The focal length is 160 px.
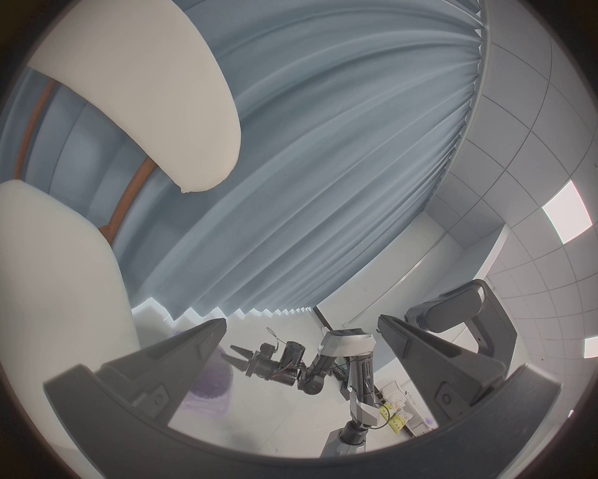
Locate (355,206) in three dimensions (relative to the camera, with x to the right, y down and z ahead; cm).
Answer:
(30.4, -18.3, 84.7)

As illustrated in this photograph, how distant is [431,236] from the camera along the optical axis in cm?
241.1

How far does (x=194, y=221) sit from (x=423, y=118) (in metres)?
1.09

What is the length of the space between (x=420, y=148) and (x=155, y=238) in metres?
1.30

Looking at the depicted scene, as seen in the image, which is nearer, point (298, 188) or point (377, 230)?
point (298, 188)

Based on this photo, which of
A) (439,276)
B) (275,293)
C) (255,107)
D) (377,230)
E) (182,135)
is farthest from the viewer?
(439,276)

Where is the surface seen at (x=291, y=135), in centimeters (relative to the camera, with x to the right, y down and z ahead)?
(-2.2, -26.0, 35.9)

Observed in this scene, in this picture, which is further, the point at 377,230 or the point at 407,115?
the point at 377,230

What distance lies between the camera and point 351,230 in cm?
104.7

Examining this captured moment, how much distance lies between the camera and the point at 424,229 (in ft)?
8.15

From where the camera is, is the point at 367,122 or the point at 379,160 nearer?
the point at 367,122

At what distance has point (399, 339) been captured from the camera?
0.07 m

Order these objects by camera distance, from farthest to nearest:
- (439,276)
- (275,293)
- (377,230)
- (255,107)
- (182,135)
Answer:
(439,276) → (377,230) → (275,293) → (255,107) → (182,135)

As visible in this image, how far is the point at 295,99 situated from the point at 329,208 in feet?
1.42

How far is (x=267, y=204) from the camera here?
51.3cm

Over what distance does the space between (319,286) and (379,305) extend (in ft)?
4.74

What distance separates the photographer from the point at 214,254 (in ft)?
1.69

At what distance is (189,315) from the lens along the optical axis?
687mm

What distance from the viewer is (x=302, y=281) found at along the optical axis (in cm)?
126.2

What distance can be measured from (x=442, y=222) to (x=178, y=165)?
3.52 m

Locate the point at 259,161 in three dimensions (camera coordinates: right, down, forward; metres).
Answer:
(-0.097, -0.191, 0.363)

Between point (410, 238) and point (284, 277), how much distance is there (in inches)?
101.10

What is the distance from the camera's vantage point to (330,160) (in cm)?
51.0
